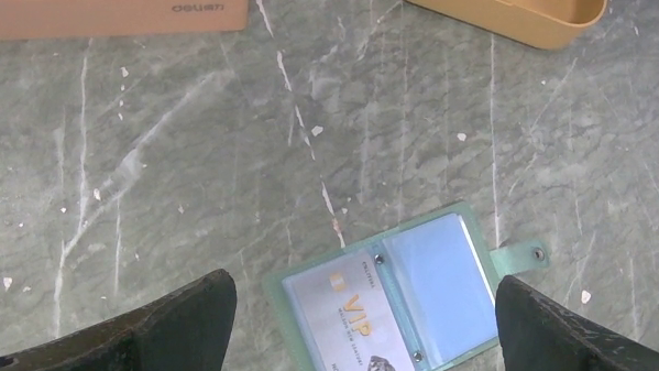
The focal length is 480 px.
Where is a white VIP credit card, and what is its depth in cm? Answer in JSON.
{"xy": [338, 293], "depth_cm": 30.7}
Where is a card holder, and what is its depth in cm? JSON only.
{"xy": [383, 305], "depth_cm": 31.6}
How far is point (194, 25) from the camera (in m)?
0.318
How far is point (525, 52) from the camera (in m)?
0.404
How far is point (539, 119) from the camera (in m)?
0.395
